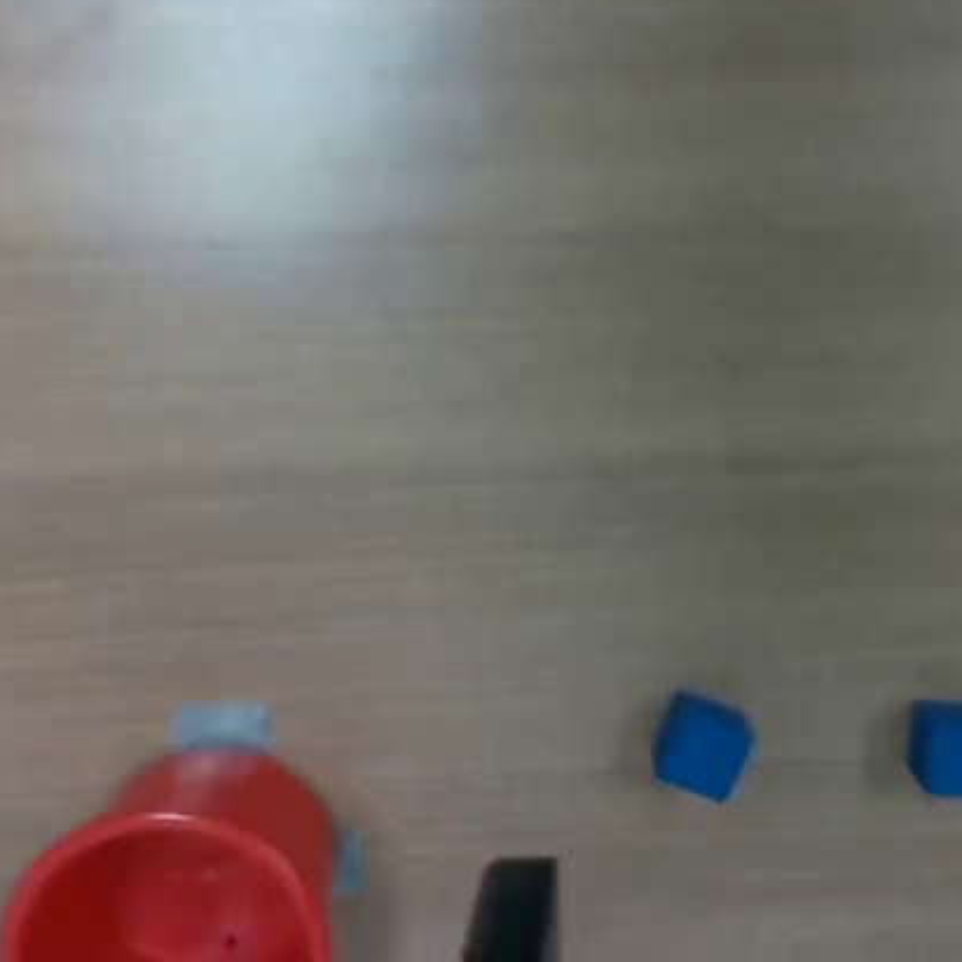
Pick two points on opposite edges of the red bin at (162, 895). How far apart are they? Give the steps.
Real size ≈ 9.0 cm
Edges: (45, 850), (333, 850)
Size in pixels = 333 - 45 = 288 px
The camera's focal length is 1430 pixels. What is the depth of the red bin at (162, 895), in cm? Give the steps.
Distance from the camera = focal length * real size / size in pixels = 1430 * 9.0 / 288 = 44.7 cm
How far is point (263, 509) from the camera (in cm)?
48.0
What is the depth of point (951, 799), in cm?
51.9
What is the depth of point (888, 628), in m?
0.507
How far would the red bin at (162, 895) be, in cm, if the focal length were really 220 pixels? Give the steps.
Distance from the camera = focal length * real size / size in pixels = 220 * 9.0 / 288 = 6.9 cm
